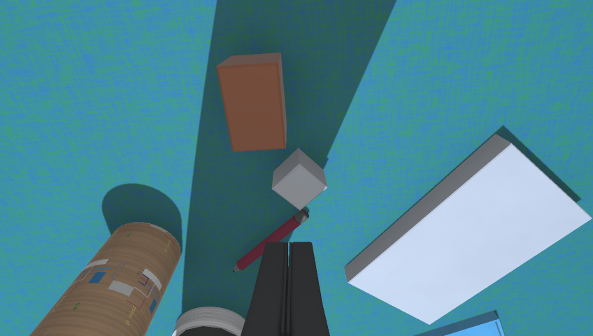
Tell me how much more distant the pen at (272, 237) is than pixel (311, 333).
18.8 centimetres
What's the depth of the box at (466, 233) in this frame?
25.1 centimetres
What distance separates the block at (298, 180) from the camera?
20.8 centimetres
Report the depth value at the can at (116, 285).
20.1 centimetres
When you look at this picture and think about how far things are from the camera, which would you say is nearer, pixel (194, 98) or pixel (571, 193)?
pixel (194, 98)
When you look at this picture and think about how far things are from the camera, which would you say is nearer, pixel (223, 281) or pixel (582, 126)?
pixel (582, 126)
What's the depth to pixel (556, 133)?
22.7 centimetres
